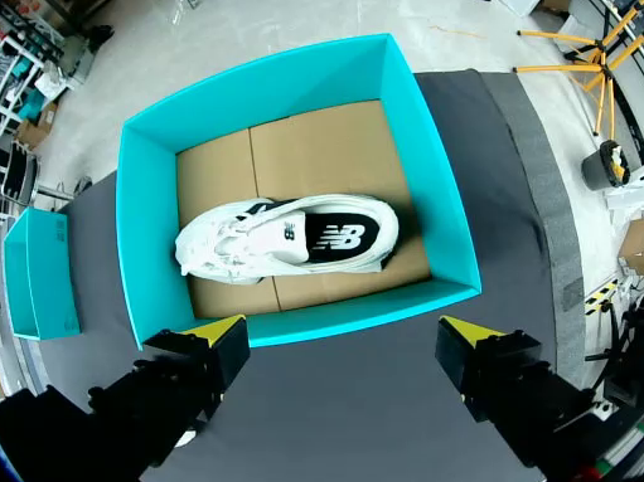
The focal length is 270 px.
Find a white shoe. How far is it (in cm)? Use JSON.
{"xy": [241, 242], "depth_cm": 27.1}
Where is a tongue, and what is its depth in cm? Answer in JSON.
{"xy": [280, 238], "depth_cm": 26.3}
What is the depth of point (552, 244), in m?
0.35
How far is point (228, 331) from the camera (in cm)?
8.7
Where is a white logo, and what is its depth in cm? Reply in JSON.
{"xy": [344, 238], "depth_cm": 30.6}
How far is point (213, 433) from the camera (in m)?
0.32
